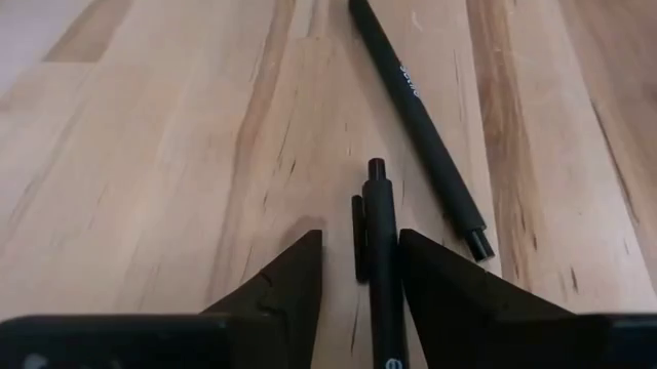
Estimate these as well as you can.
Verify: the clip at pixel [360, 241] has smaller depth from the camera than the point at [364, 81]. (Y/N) Y
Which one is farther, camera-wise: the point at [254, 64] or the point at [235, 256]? the point at [254, 64]
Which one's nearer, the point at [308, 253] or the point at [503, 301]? the point at [503, 301]
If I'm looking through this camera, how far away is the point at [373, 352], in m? 0.08 m
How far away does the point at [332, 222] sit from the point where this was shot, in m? 0.10 m
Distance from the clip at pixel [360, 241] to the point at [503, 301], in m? 0.04 m
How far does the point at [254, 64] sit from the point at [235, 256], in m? 0.08 m
